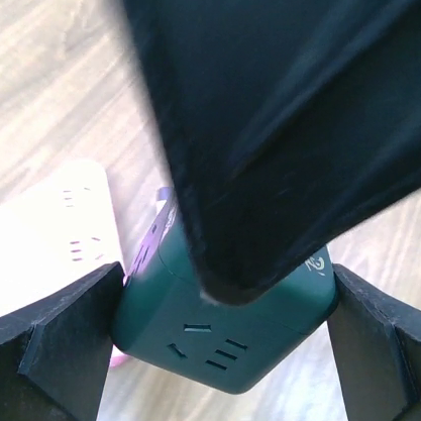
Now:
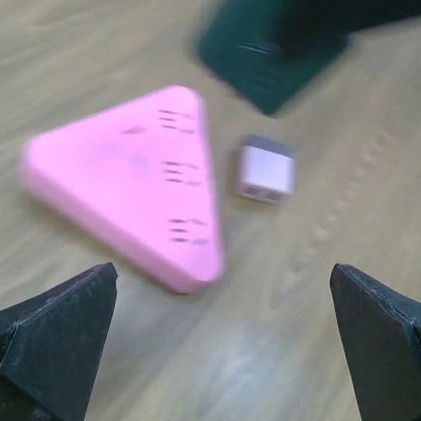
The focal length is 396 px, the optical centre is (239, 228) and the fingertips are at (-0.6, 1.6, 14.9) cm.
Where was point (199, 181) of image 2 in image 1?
[103, 253]
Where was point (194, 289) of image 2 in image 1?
[120, 363]
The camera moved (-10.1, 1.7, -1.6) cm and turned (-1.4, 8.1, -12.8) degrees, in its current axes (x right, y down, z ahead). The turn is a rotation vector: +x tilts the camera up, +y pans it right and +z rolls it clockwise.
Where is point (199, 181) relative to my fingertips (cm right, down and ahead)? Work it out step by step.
Same point in image 1: (103, 253)
Lens distortion: small
Without the rotation = (103, 253) rotated by (1.4, -8.1, 12.8) degrees = (36, 205)
Disparity in x = 36 - 199 = -163 px
Pixels from centre = 36 - 239 = -203 px
Depth = (focal length · move right - pixels from centre · move ahead) / disparity = (396 · (-10.1) - (-203) · (-1.6)) / (-163) = (-3999.6 - 324.8) / (-163) = -4324.4 / (-163) = 26.5 cm
Right of the camera = (x - centre x) · depth / focal length = (199 - 239) · 26.5 / 396 = -2.7 cm
Down from the camera = (y - centre y) · depth / focal length = (181 - 228) · 26.5 / 396 = -3.1 cm
From the fingertips = (right, down, depth) - fingertips = (-2.7, -3.1, 26.5) - (-0.6, 1.6, 14.9) = (-2.1, -4.7, 11.6) cm
Would the fingertips close on that exact spot? no
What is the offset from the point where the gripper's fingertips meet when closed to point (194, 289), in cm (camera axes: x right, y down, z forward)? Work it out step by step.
Same point in image 1: (120, 363)
Lens distortion: small
Without the rotation = (120, 363) rotated by (1.4, -8.1, 12.8) degrees = (29, 323)
Disparity in x = 29 - 194 = -165 px
Pixels from centre = 29 - 239 = -210 px
Depth = (focal length · move right - pixels from centre · move ahead) / disparity = (396 · (-10.1) - (-210) · (-1.6)) / (-165) = (-3999.6 - 336) / (-165) = -4335.6 / (-165) = 26.3 cm
Right of the camera = (x - centre x) · depth / focal length = (194 - 239) · 26.3 / 396 = -3.0 cm
Down from the camera = (y - centre y) · depth / focal length = (289 - 228) · 26.3 / 396 = 4.1 cm
From the fingertips = (right, down, depth) - fingertips = (-3.0, 4.1, 26.3) - (-0.6, 1.6, 14.9) = (-2.4, 2.5, 11.4) cm
Would the fingertips close on that exact spot? no
